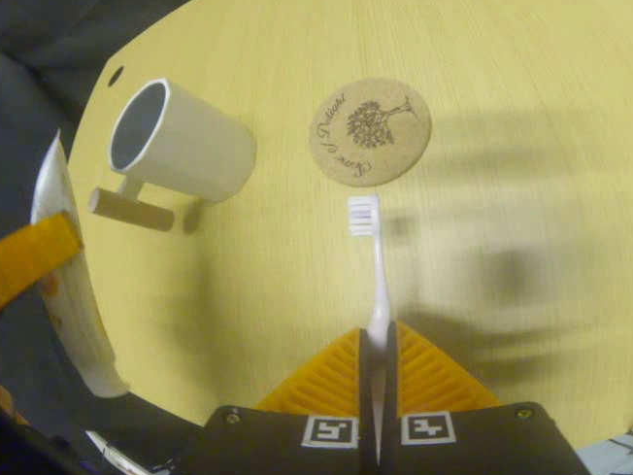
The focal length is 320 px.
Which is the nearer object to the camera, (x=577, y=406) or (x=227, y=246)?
(x=577, y=406)

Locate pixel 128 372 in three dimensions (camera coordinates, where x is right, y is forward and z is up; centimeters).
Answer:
(-26.3, 33.7, -20.4)

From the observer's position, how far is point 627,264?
0.131m

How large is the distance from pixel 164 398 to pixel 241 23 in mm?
544

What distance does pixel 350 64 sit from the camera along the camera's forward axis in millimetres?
243

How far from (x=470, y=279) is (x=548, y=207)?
2.91 inches

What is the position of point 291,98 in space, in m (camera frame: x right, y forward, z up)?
(-0.026, 0.264, 0.141)

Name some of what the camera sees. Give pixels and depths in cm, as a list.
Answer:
- coaster (371,132): 22.3 cm
- toothbrush (382,312): 14.7 cm
- cup (181,141): 18.8 cm

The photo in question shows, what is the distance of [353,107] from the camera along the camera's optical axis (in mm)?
233

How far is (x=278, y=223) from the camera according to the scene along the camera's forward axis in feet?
0.815

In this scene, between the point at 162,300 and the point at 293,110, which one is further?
the point at 162,300

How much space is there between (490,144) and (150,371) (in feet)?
1.399

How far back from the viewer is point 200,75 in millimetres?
343

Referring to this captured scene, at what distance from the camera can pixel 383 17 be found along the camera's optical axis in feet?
0.778

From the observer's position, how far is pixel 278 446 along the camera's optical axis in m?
0.065

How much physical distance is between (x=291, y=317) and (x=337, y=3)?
1.199 feet

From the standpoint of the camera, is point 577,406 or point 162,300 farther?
point 162,300

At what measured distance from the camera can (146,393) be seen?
31.7 cm
